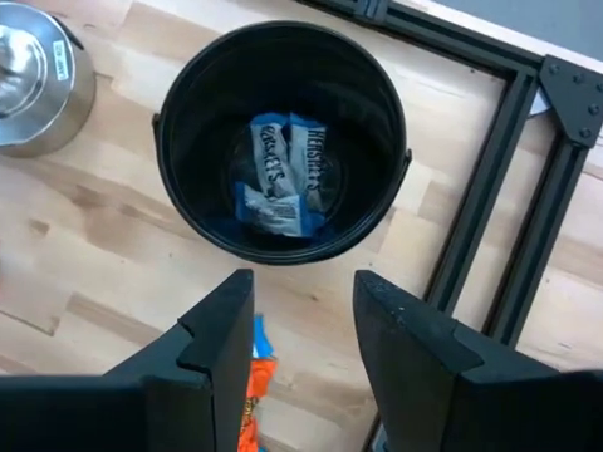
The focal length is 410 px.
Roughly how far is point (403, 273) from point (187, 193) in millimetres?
194

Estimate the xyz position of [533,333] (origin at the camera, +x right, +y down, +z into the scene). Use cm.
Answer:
(19.2, 8.9, 35.0)

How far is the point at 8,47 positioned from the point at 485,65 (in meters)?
0.395

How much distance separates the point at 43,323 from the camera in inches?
13.52

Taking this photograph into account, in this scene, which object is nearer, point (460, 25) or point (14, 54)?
point (14, 54)

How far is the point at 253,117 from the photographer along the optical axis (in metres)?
0.348

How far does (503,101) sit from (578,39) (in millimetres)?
1209

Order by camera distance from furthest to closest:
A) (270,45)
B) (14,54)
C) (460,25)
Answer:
(460,25), (14,54), (270,45)

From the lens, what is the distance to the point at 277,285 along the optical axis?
350 mm

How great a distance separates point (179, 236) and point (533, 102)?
12.48 inches

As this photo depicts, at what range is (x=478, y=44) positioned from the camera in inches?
13.82

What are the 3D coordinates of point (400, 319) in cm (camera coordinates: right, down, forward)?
(1.8, 1.7, 7.8)

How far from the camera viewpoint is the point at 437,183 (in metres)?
0.358

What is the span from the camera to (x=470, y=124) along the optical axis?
0.362 metres

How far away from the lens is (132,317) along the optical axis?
346mm

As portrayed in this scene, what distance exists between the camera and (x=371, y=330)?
3.62 inches

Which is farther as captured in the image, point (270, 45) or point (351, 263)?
point (351, 263)

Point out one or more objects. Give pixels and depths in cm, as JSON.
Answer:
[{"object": "black cup", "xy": [215, 138], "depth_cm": 32.8}]
